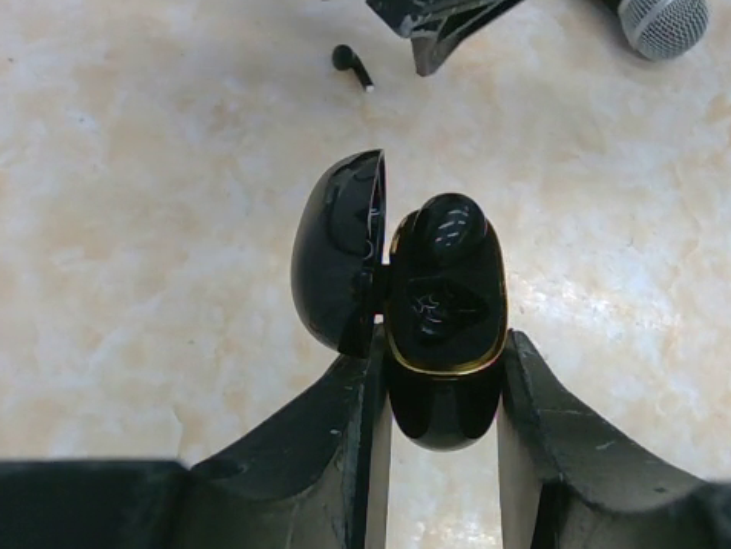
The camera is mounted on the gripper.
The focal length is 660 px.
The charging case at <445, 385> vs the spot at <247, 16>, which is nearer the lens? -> the charging case at <445, 385>
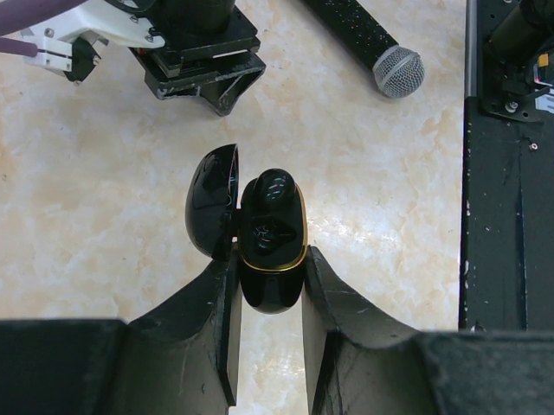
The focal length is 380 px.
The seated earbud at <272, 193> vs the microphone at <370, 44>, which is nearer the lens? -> the seated earbud
